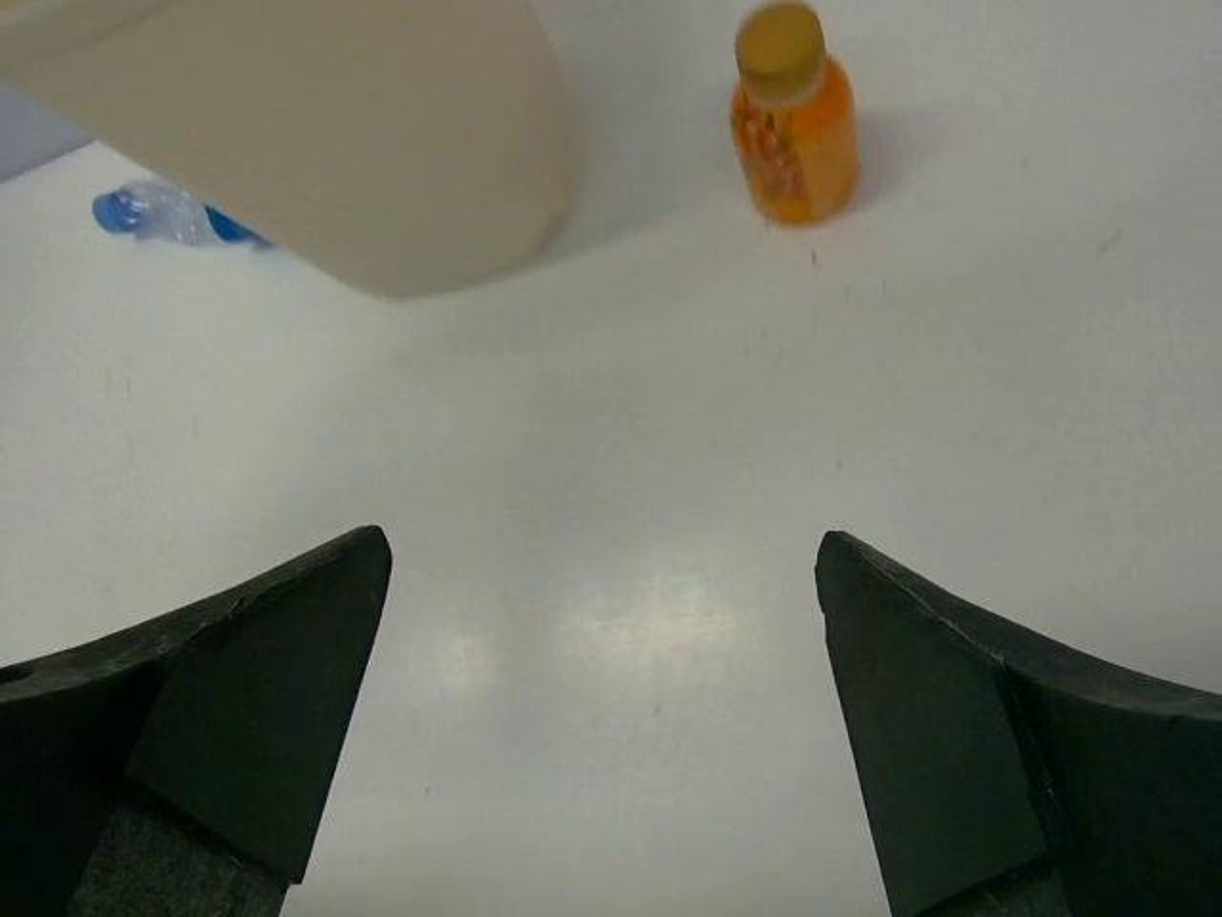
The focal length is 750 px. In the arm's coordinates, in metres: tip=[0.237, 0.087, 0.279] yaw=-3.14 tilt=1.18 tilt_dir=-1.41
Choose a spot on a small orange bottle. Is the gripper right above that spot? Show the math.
Small orange bottle: pixel (791, 119)
Going straight down, the gripper lands at: (803, 624)
Offset right in the picture ≈ 0.022 m
Offset up in the picture ≈ 0.228 m
Picture right, in the arm's axes = (cos(yaw), sin(yaw)) = (cos(-3.14), sin(-3.14)) = (-1.000, -0.002)
Picture up, in the arm's axes = (-sin(yaw), cos(yaw)) = (0.002, -1.000)
Move = offset right × picture right + offset up × picture up = 0.022 × (-1.000, -0.002) + 0.228 × (0.002, -1.000) = (-0.022, -0.228) m
Goal = tip + move = (0.237, 0.087) + (-0.022, -0.228) = (0.215, -0.141) m
Length of the move = √((-0.022)² + (-0.228)²) = 0.229 m
Lined up (within 0.02 m)? 0.229 ≥ 0.02, so no
